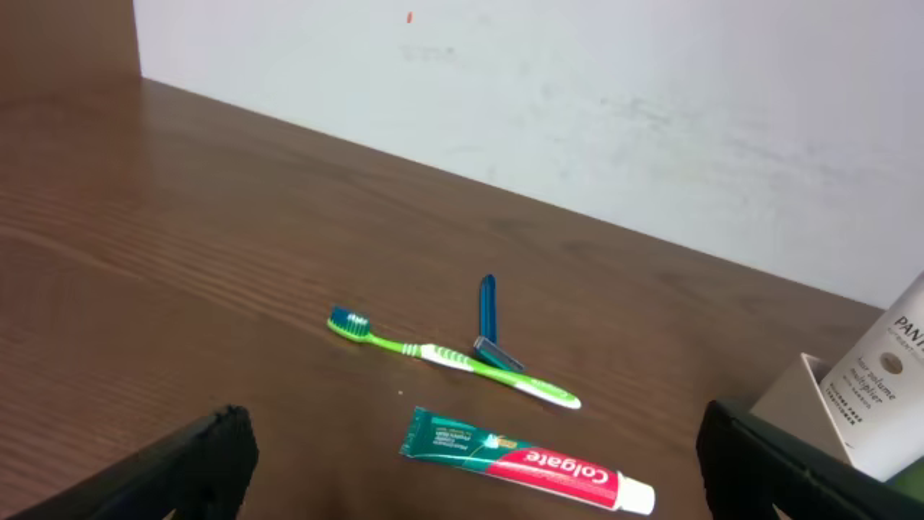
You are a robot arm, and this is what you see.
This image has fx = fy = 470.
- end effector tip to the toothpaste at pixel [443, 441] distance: 18.7 centimetres
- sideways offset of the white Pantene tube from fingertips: right: 21.2 centimetres
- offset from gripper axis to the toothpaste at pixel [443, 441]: left: 1.2 centimetres, then down: 13.8 centimetres
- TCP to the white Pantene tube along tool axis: 11.7 centimetres
